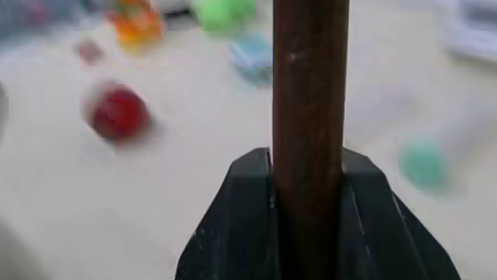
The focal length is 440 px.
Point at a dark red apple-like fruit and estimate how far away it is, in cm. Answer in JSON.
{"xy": [119, 116], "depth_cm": 40.9}
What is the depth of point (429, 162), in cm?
32.7
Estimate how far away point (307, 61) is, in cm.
7.2
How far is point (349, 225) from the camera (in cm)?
7.0
